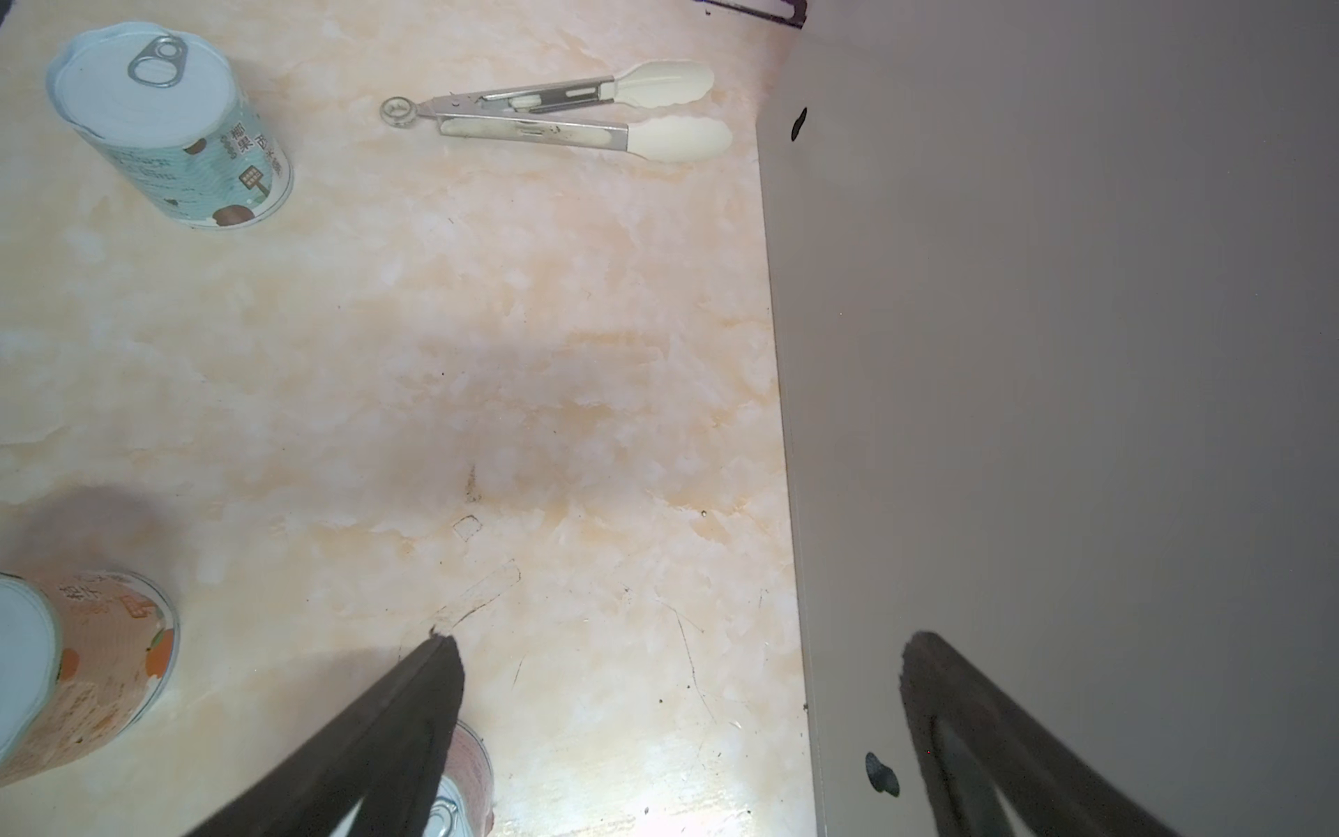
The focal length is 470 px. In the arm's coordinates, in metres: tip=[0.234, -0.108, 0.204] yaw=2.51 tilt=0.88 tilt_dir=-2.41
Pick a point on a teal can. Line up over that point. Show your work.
Teal can: at (171, 131)
Going straight down, the gripper lands at: (589, 626)
Offset right in the image ≈ -0.227 m
Offset up in the image ≈ 0.217 m
Image right, in the arm's axes = (cos(yaw), sin(yaw)) = (cos(2.51), sin(2.51)) = (-0.807, 0.590)
Image up, in the arm's axes = (-sin(yaw), cos(yaw)) = (-0.590, -0.807)
Move = offset right × image right + offset up × image up = -0.227 × (-0.807, 0.590) + 0.217 × (-0.590, -0.807) = (0.055, -0.309) m
New position = tip + move = (0.234, -0.108) + (0.055, -0.309) = (0.289, -0.417) m
Distance to move = √(0.055² + (-0.309)²) = 0.314 m
Already lined up (within 0.02 m)? 0.314 ≥ 0.02, so no
